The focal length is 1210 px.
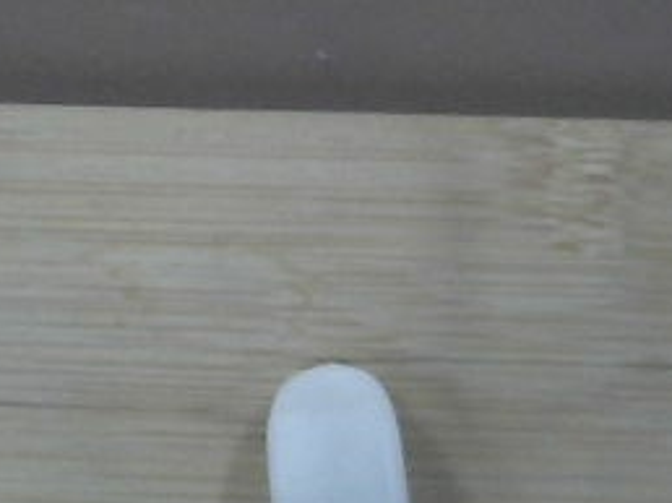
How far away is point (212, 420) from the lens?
0.17 metres

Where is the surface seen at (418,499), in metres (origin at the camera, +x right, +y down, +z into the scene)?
(0.011, 0.033, 0.165)

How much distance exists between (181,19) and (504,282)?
0.06 m

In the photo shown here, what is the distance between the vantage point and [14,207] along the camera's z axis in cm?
16.6

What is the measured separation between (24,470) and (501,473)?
0.06 metres

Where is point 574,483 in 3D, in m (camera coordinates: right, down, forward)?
(0.032, 0.031, 0.166)

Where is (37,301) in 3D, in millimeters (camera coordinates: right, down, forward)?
(-41, 7, 165)

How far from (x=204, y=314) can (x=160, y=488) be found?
0.02 metres

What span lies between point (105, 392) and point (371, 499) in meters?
0.04

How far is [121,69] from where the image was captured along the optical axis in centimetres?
18.3

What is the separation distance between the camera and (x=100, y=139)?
16.7cm

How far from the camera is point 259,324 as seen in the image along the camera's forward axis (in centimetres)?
16.6

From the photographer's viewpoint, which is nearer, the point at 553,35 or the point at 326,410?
the point at 326,410

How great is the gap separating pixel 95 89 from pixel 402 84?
47 millimetres

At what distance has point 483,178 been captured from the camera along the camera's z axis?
0.549ft

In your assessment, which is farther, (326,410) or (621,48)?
(621,48)

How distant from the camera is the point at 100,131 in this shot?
16.7 centimetres

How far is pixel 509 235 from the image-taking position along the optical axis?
16.7 cm

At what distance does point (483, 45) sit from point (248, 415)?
0.217ft

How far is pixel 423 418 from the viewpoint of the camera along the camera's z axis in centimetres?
16.6
